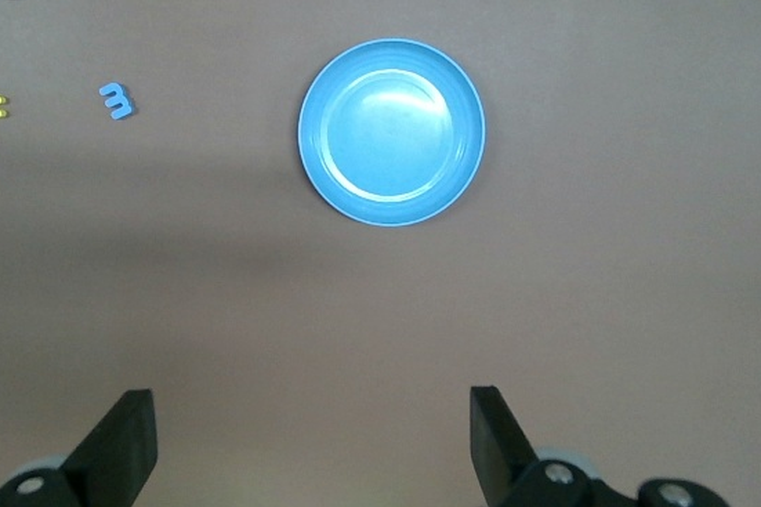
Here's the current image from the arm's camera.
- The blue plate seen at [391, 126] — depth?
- approximately 58.1 centimetres
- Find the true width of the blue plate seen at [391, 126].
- approximately 19.6 centimetres
